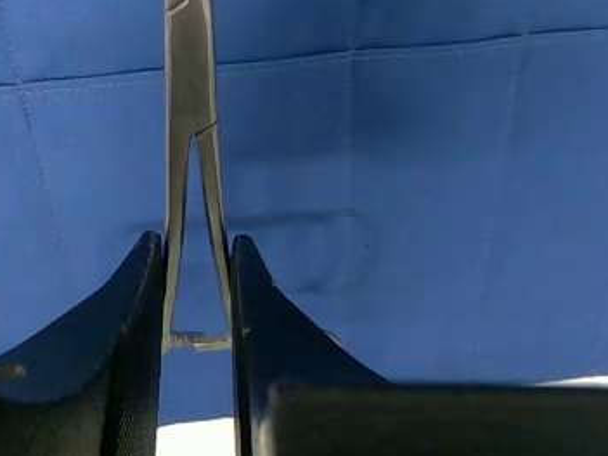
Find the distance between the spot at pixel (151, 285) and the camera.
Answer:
About 10.8cm from the camera.
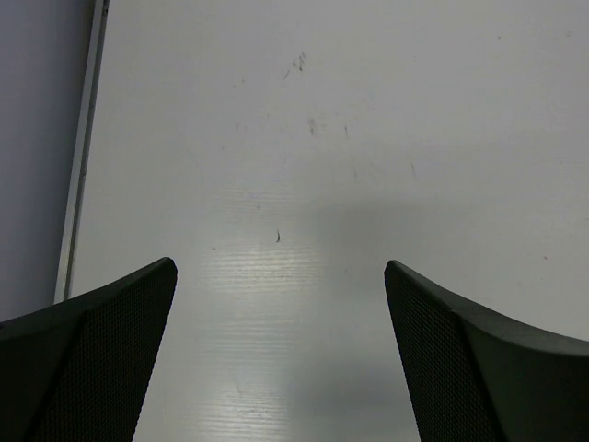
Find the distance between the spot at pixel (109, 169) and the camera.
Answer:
About 40.8cm from the camera.
